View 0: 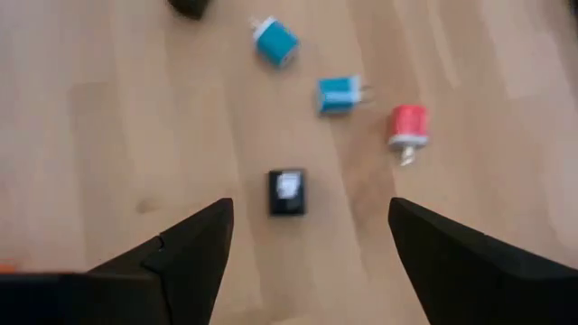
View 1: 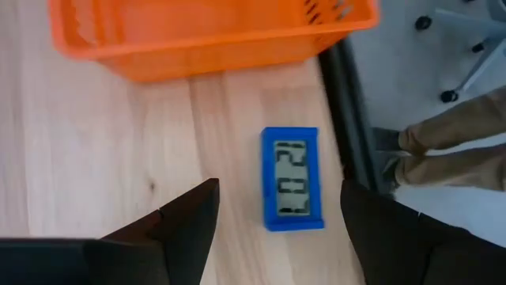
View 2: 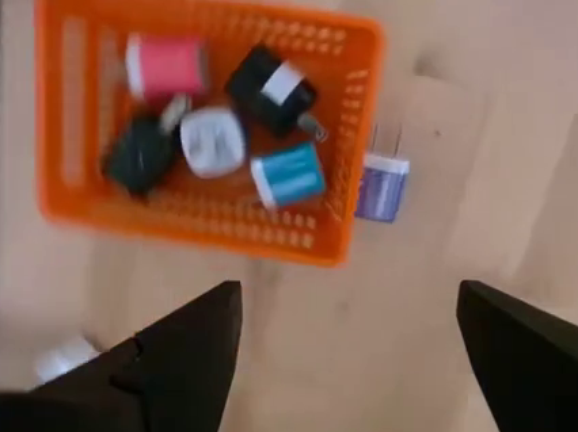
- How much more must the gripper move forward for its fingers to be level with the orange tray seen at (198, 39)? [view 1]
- approximately 3.5 cm
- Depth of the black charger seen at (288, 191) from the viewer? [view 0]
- approximately 22.9 cm
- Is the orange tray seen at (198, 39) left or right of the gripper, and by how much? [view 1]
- left 3.8 cm
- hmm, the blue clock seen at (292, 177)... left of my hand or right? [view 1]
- right
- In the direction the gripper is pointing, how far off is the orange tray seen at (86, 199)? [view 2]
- approximately 12.0 cm
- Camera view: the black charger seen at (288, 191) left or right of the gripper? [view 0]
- left
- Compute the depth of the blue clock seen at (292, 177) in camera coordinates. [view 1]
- approximately 16.4 cm
